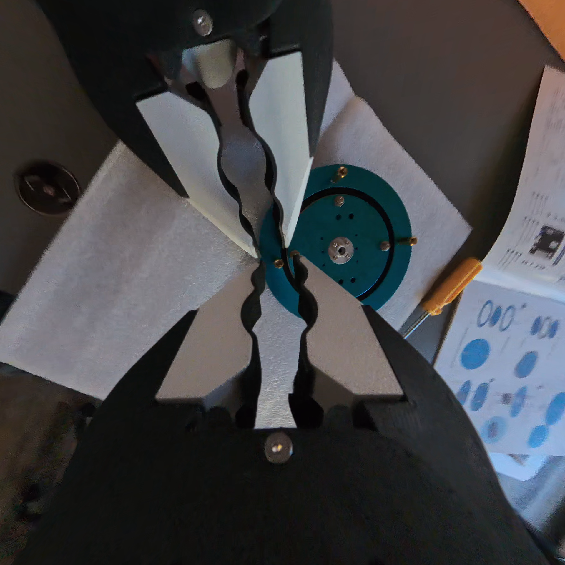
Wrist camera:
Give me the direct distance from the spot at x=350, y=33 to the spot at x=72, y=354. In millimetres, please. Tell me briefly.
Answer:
roughly 313 millimetres
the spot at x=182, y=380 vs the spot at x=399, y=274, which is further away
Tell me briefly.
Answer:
It would be the spot at x=399, y=274.
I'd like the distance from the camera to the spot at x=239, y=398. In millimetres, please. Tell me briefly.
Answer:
72 millimetres or so.
